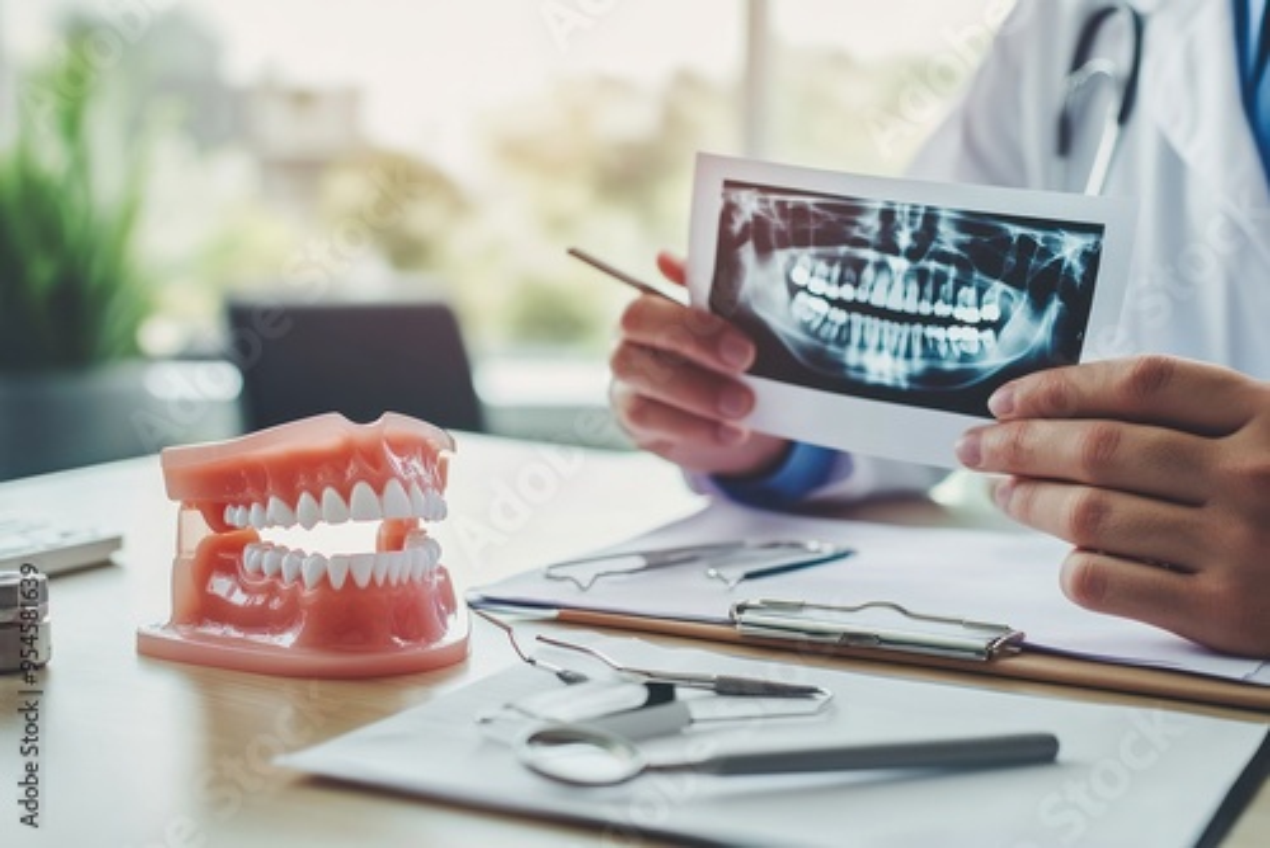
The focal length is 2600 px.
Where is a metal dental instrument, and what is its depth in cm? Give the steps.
Location: (626, 760)
Edges: (519, 755), (1057, 750)
Size in the image = √((1057 - 519)² + (755 - 750)²) = 538 px
Actual size ≈ 15.5 cm
Depth = focal length · actual size / size in the image = 2600 · 15.5 / 538 = 74.9 cm
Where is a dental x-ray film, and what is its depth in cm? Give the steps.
Location: (897, 298)
Edges: (689, 288), (1121, 303)
Size in the image = √((1121 - 689)² + (303 - 288)²) = 432 px
Actual size ≈ 16.0 cm
Depth = focal length · actual size / size in the image = 2600 · 16.0 / 432 = 96.3 cm
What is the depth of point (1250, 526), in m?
0.864
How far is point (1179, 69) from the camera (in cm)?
122.7
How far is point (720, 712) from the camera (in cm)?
79.1
